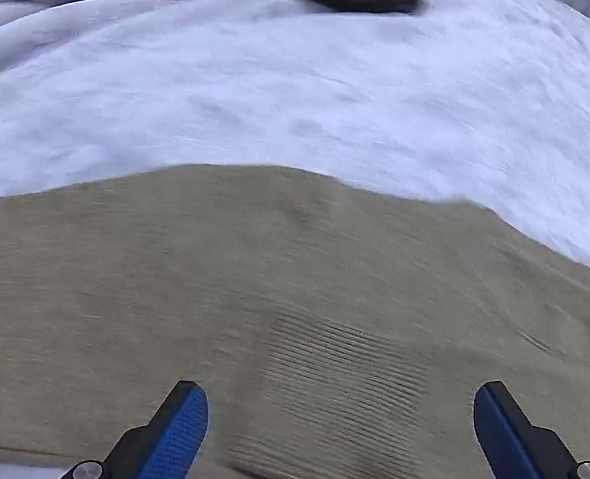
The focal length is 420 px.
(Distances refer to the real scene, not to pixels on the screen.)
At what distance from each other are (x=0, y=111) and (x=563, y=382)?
1.319 feet

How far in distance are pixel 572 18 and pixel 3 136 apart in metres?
1.282

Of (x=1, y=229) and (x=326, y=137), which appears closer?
(x=1, y=229)

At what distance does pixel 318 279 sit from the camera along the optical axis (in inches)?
7.91

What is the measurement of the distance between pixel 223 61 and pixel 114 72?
9.0 cm

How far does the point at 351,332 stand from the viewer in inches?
7.42

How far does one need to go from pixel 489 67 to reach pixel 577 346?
35.7cm

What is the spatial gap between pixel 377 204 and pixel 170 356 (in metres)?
0.146

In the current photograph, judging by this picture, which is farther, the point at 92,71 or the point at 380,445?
the point at 92,71

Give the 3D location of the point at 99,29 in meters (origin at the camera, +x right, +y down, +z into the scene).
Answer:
(-0.183, -0.194, 0.325)

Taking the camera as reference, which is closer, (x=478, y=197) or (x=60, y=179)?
(x=60, y=179)

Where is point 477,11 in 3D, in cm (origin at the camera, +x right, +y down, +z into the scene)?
(31.2, -41.6, 62.6)

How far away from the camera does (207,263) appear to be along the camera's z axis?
18.9cm

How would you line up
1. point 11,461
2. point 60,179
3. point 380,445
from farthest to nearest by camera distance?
point 60,179, point 380,445, point 11,461

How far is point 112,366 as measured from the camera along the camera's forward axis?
15.3 cm

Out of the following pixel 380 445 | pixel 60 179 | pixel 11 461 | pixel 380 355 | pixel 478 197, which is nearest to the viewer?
pixel 11 461

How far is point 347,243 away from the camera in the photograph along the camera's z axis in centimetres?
21.8

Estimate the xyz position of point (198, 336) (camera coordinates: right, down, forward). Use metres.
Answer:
(-0.040, 0.039, 0.168)

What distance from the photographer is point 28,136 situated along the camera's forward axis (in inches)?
8.97

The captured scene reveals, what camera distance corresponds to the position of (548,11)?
82.4 cm

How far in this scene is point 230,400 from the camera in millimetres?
157

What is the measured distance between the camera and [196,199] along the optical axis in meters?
0.209

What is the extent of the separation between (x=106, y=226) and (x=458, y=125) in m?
0.286
